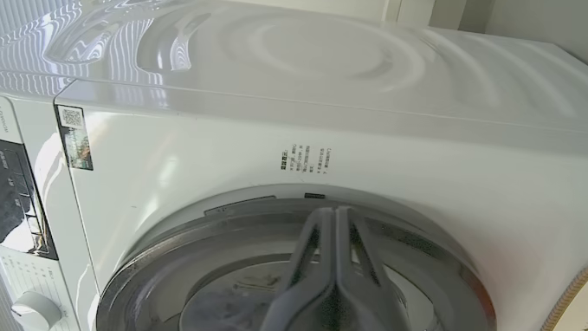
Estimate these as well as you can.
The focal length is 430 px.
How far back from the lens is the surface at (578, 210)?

The depth is 0.418 meters.

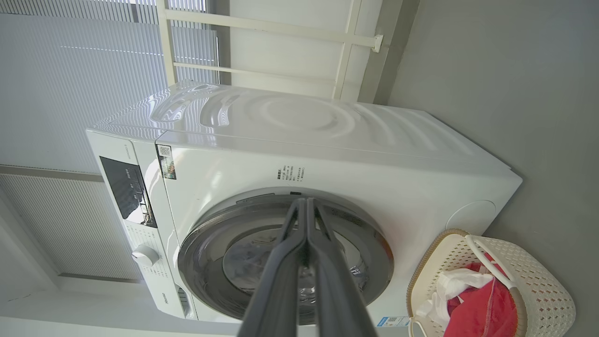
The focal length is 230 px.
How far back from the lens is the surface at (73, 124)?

The depth is 1.306 meters.

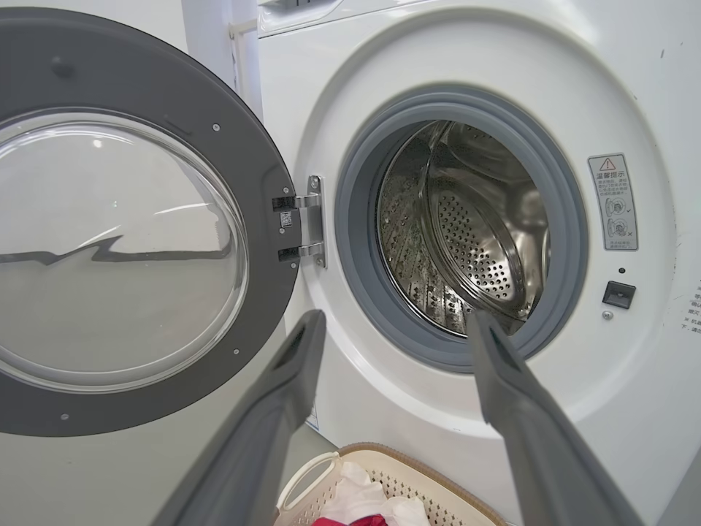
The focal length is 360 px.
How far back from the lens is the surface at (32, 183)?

The depth is 0.374 meters.

